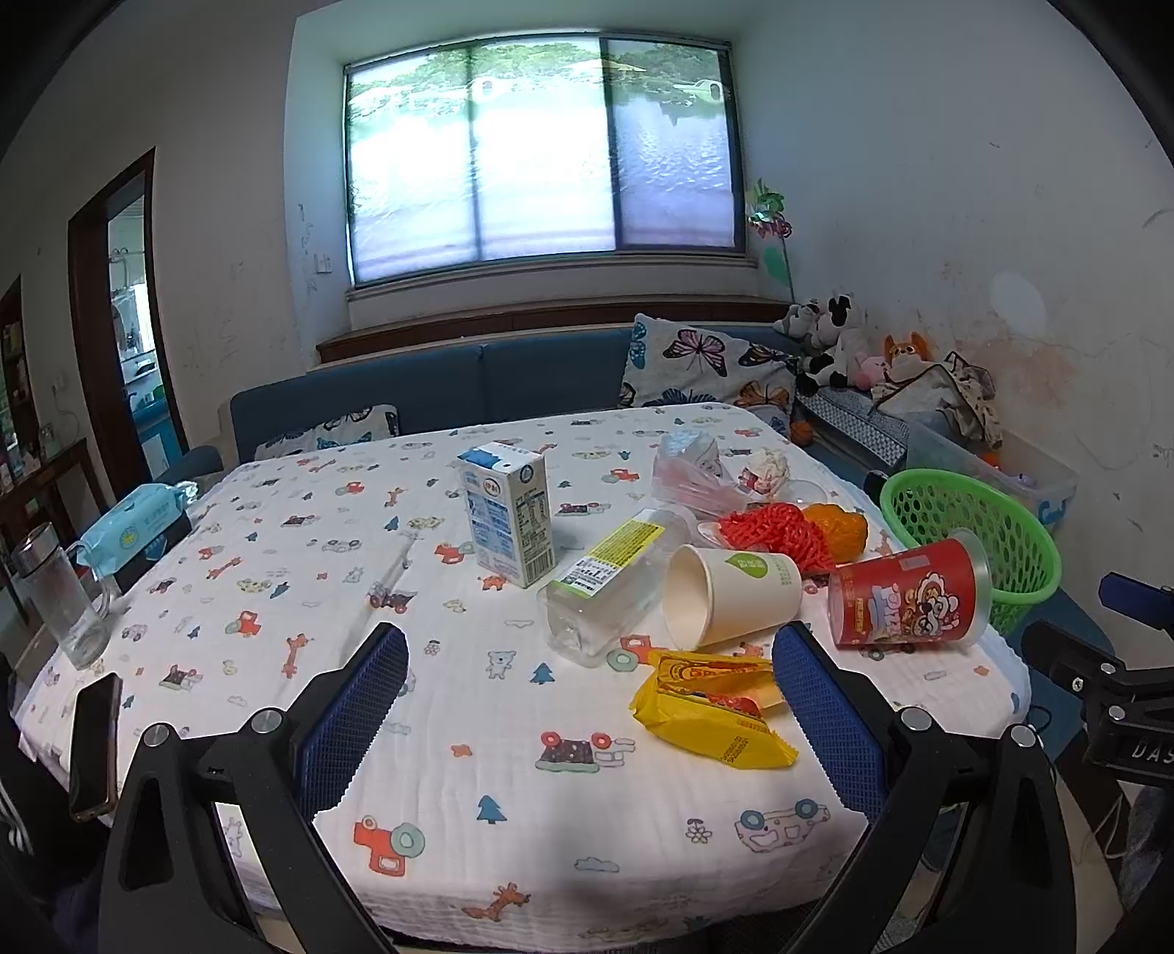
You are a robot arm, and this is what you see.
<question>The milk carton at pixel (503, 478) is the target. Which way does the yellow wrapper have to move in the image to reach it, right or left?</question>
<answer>Left.</answer>
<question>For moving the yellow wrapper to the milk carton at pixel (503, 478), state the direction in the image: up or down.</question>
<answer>Up.</answer>
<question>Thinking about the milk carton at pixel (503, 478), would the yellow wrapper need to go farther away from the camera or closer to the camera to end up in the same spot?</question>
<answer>Farther.</answer>
